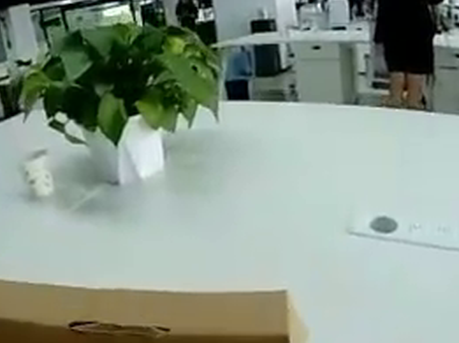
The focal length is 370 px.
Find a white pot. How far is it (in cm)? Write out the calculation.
Pixel: (132, 160)
Edge pixels: (94, 161), (161, 141)
Size in the image = √((161 − 94)² + (161 − 141)²) = 70 px
Actual size ≈ 13.4 cm
Distance = focal length × actual size / size in the image = 370 × 13.4 / 70 = 70.8 cm
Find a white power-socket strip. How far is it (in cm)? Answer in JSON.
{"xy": [384, 227], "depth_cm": 44.1}
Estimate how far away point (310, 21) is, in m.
4.669
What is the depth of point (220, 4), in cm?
511.1
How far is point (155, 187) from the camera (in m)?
0.662
